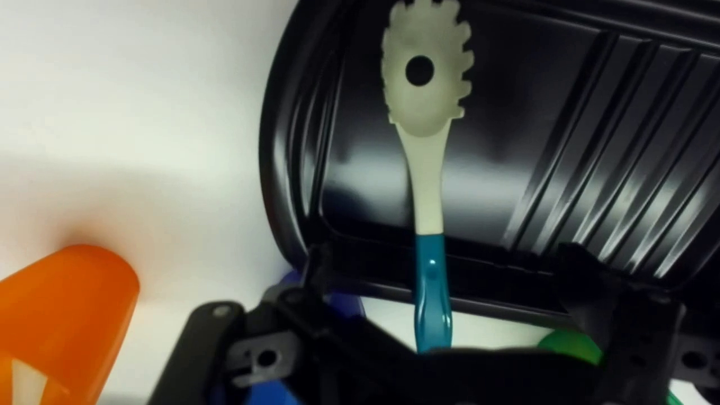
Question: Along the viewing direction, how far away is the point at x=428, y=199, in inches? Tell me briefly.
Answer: In camera coordinates, the point at x=428, y=199 has a depth of 6.9 inches.

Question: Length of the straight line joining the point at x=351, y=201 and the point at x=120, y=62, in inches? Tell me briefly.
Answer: The estimated distance from the point at x=120, y=62 to the point at x=351, y=201 is 4.7 inches.

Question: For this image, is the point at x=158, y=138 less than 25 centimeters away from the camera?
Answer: Yes.

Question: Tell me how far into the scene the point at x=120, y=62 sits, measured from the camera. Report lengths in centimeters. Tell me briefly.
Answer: The depth of the point at x=120, y=62 is 17.9 centimeters.

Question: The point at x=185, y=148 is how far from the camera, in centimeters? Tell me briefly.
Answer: From the lens, the point at x=185, y=148 is about 19.8 centimeters away.

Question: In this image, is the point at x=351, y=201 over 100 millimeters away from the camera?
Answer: Yes.

